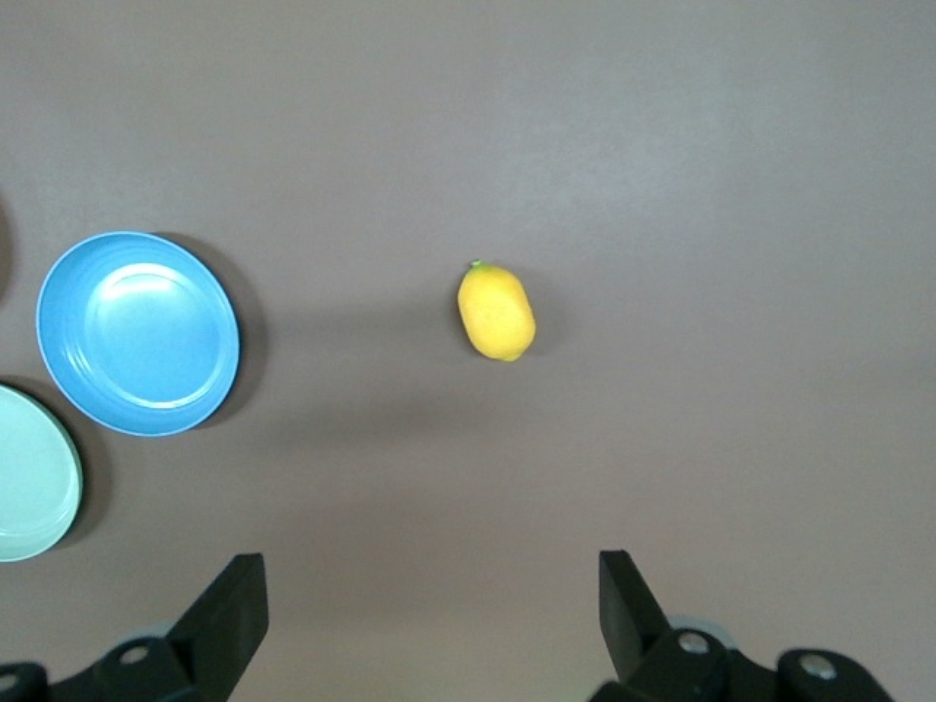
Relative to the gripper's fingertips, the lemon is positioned 3 cm right, 6 cm up and 32 cm forward.
